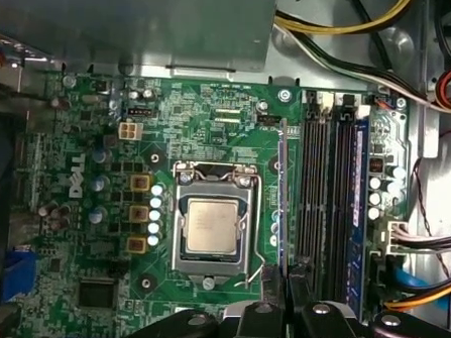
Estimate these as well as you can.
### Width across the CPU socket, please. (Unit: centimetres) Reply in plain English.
4.5 cm wide.

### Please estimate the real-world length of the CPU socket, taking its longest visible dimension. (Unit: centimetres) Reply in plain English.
That's around 7.0 cm.

